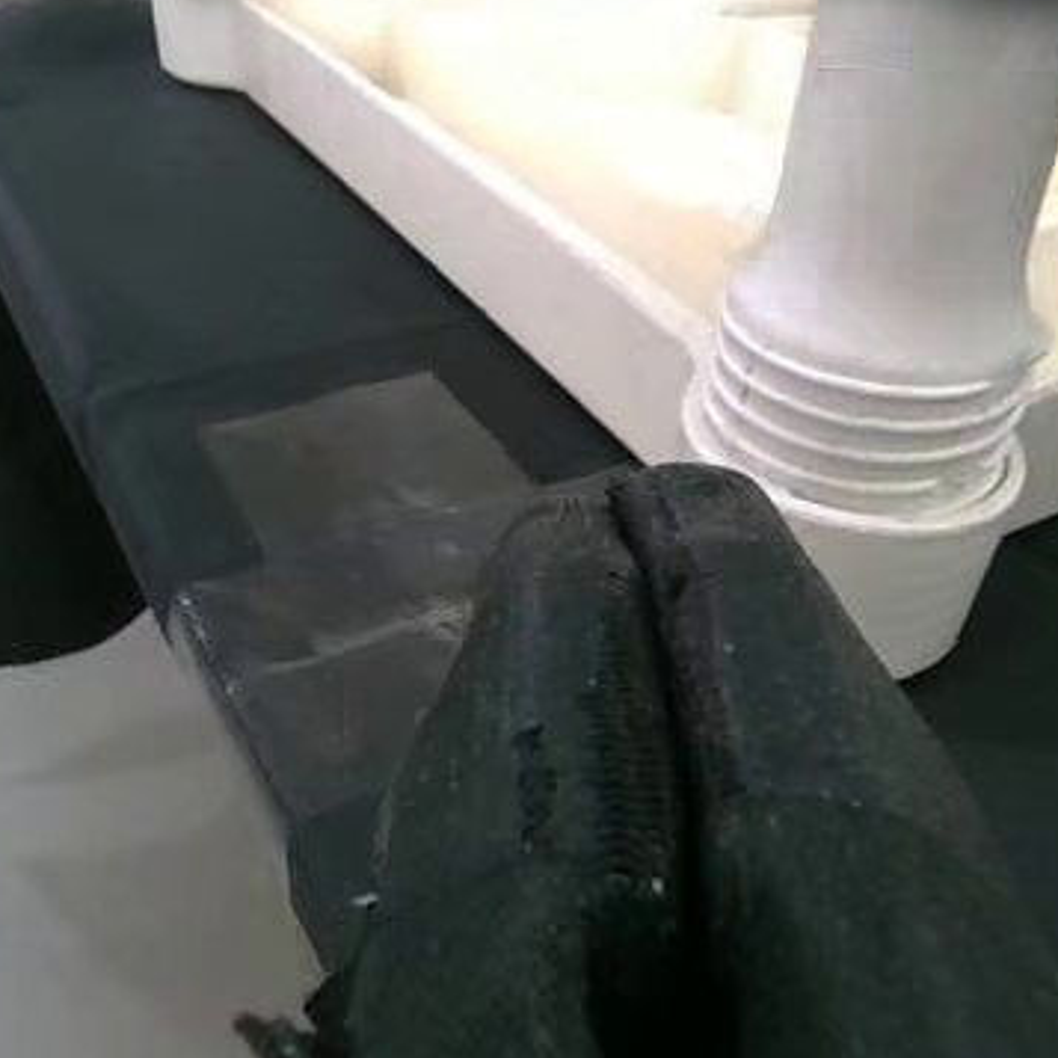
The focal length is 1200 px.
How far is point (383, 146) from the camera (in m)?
0.32
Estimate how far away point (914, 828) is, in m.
0.06
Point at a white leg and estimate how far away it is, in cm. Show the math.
Position in the image: (860, 386)
Edges: (737, 281), (1038, 333)
Span in the image = sqrt((1038 - 737)^2 + (333 - 281)^2) = 305 px
Actual span ≈ 4.4 cm
Distance from the camera = focal length * actual span / span in the image = 1200 * 4.4 / 305 = 17.3 cm
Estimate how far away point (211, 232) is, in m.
0.32
